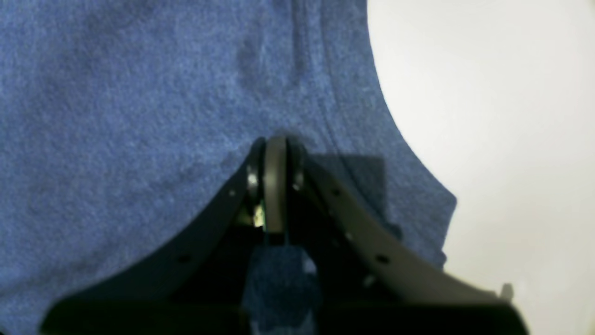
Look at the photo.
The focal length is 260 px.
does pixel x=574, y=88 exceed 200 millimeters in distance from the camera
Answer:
No
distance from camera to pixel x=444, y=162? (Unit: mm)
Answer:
107
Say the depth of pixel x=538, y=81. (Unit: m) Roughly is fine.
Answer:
0.10
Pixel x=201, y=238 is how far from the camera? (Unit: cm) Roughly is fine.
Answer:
6
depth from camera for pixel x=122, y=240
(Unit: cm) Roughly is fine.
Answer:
12
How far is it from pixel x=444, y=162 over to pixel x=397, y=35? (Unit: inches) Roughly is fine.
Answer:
2
